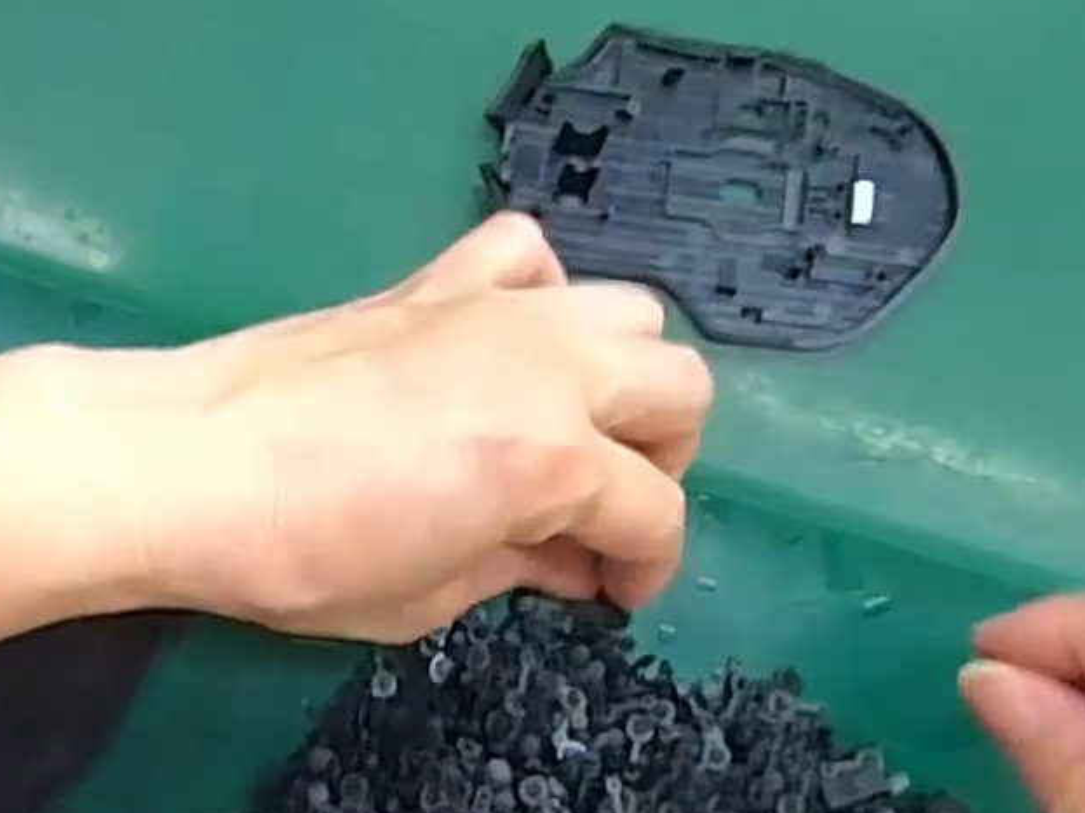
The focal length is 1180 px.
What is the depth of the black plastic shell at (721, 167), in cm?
29.8
